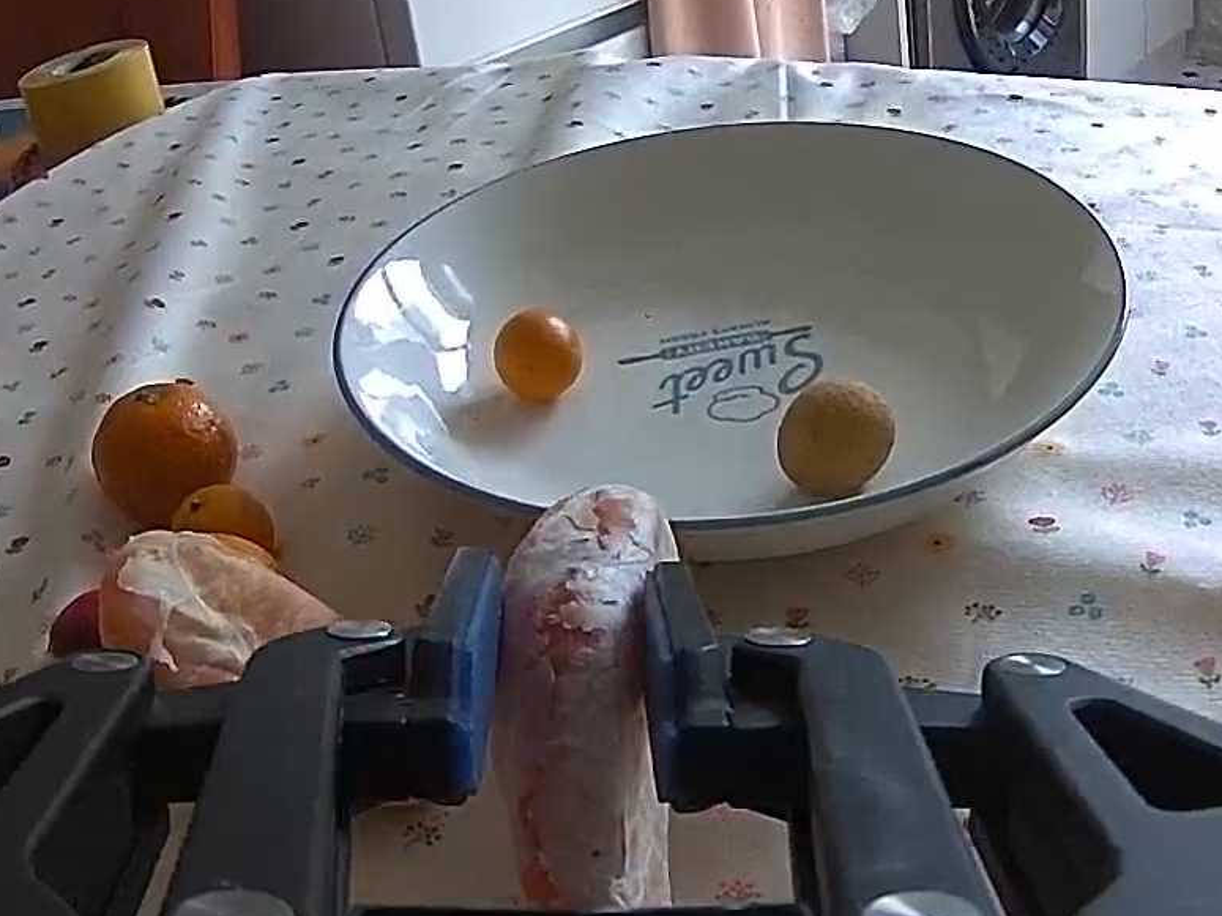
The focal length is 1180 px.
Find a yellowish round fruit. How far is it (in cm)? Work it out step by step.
Pixel: (836, 434)
Endpoints: (791, 481), (879, 393)
Apparent size = √((879 - 791)² + (481 - 393)²) = 124 px
Physical size ≈ 2.9 cm
Depth = focal length · physical size / apparent size = 1180 · 2.9 / 124 = 27.6 cm
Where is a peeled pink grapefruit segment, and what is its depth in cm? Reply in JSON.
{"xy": [579, 677], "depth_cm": 11.6}
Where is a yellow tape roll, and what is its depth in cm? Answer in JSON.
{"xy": [93, 92], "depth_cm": 60.1}
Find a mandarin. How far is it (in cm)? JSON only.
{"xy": [161, 450], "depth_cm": 29.1}
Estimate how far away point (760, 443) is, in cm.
29.0
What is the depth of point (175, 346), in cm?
38.5
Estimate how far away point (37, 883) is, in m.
0.055
